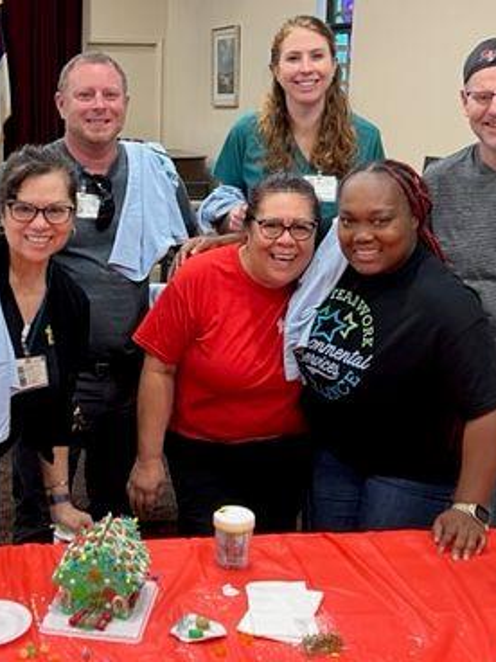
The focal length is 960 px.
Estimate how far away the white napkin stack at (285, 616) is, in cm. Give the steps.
Edge pixels: (236, 627), (317, 627)
Physical size ≈ 13.7 cm
Size in pixels = 317 - 236 = 81 px
Depth = focal length * physical size / size in pixels = 960 * 13.7 / 81 = 162.4 cm
